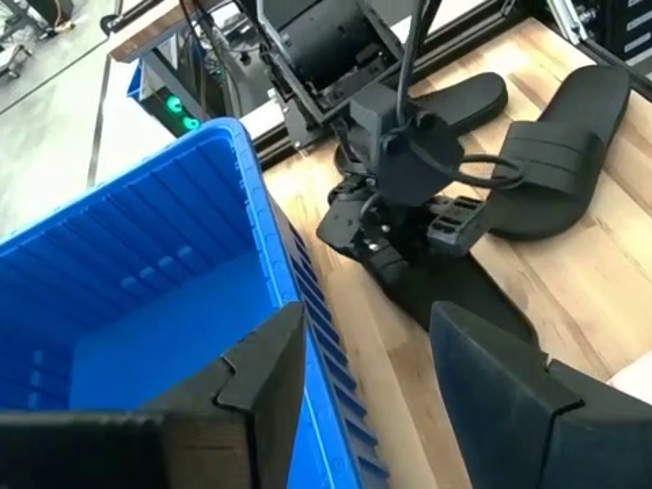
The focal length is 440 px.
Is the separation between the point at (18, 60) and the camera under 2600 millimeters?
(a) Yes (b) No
(b)
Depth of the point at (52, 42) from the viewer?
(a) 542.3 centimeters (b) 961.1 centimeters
(a)
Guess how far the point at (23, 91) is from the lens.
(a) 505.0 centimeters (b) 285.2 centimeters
(a)
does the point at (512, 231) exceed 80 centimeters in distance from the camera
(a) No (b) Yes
(a)
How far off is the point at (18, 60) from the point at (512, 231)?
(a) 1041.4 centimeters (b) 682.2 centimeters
(b)
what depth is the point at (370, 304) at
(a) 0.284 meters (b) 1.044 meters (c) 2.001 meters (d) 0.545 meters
(d)
